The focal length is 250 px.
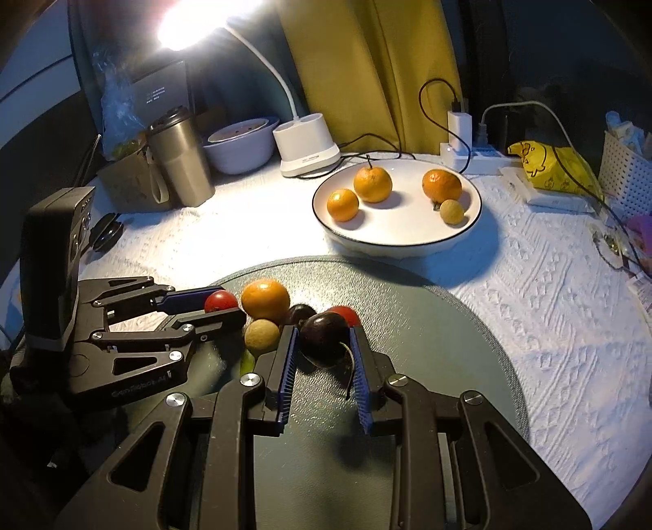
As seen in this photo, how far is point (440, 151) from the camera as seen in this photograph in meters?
0.343

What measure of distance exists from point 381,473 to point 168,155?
0.436m

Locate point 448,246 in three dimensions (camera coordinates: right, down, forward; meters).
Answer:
(0.102, -0.017, 0.185)

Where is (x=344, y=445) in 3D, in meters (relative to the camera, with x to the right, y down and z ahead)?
(0.013, 0.100, 0.115)

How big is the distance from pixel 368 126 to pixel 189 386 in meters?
0.435

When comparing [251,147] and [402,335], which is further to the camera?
[251,147]

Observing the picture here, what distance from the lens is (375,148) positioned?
0.406m

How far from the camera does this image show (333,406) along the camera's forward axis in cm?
13.4

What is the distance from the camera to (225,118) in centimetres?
45.6

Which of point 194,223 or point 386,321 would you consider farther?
point 194,223

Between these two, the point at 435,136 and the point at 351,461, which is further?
the point at 435,136

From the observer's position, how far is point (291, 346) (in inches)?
4.10

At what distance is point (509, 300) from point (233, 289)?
23.9 centimetres

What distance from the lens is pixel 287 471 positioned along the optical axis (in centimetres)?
10.8

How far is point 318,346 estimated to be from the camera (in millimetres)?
114

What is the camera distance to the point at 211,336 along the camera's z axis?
0.484 ft

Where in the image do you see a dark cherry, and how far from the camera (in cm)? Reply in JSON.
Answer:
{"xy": [324, 341], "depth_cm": 11.3}

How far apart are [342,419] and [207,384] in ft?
0.332
